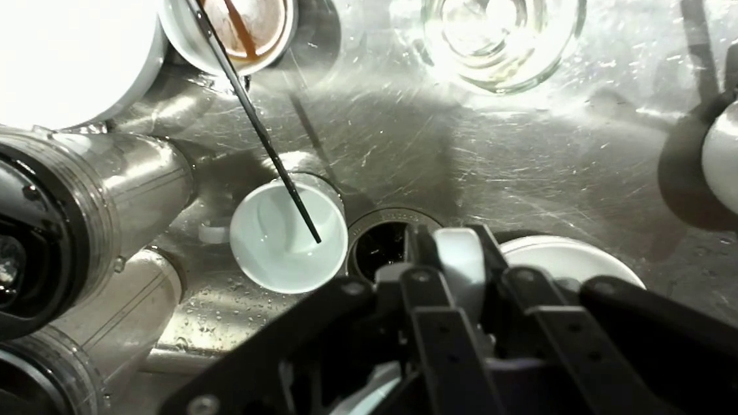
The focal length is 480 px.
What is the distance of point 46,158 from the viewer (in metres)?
0.227

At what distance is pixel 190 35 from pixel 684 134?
0.388m

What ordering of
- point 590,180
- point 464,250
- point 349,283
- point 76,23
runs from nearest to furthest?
point 349,283 → point 464,250 → point 76,23 → point 590,180

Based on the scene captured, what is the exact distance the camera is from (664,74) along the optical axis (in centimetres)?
38.0

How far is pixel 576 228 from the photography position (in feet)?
1.372

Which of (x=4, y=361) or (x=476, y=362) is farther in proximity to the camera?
(x=4, y=361)

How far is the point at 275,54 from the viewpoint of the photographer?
1.044ft

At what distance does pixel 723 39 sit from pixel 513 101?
0.160 m

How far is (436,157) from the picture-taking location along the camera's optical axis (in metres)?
0.408

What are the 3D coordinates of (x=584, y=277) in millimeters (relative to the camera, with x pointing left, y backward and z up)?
(-168, -375, -55)

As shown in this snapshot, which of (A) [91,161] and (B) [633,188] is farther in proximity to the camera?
(B) [633,188]

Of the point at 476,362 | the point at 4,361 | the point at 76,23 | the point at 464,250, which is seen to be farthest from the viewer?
the point at 76,23

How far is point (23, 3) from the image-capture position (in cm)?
30.9

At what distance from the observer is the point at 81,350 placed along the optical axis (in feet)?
0.899

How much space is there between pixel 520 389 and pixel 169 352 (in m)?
0.434

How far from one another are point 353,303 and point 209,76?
332 mm

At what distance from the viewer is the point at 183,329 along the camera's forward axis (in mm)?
455

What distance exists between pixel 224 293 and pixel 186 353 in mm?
71

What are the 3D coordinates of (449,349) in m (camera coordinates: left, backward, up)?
(-0.015, -0.091, -0.027)

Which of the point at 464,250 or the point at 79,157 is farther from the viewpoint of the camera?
the point at 79,157

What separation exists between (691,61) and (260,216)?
0.356 meters

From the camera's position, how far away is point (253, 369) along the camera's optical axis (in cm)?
9.1

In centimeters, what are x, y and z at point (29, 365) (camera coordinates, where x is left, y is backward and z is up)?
(17.6, -24.5, -8.2)
